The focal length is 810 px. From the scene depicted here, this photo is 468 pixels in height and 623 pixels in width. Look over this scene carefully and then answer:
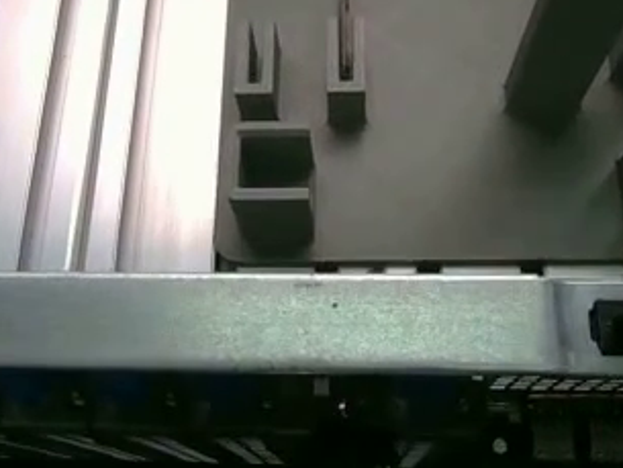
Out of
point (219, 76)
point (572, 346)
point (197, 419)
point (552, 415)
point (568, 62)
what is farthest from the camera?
point (219, 76)

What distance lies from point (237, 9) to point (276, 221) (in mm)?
113

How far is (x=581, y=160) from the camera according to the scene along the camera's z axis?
12.80 inches

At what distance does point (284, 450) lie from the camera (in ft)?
0.70

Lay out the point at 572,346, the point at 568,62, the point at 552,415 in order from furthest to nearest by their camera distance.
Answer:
the point at 568,62
the point at 552,415
the point at 572,346

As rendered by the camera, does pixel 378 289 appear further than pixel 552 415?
No

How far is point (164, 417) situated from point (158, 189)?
0.572ft

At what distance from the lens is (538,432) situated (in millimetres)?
259

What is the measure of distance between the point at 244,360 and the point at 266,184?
7.50 inches

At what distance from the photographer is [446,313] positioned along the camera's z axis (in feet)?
0.44

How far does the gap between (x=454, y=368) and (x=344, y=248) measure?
7.38 inches

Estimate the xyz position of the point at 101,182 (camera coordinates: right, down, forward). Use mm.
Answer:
(-88, -22, 337)

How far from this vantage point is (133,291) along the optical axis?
0.14 metres

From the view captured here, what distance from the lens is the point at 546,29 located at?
275 millimetres

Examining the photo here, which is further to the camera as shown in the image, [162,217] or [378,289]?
[162,217]

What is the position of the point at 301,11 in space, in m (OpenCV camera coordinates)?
(-0.005, -0.100, 0.356)

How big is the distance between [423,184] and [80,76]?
0.524 ft

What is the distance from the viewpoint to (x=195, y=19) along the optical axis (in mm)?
363

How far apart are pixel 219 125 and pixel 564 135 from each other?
0.14 meters

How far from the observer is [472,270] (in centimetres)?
31.8

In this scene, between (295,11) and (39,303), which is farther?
(295,11)

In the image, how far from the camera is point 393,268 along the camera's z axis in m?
0.32

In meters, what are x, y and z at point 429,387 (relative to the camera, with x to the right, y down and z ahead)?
(0.024, 0.031, 0.168)
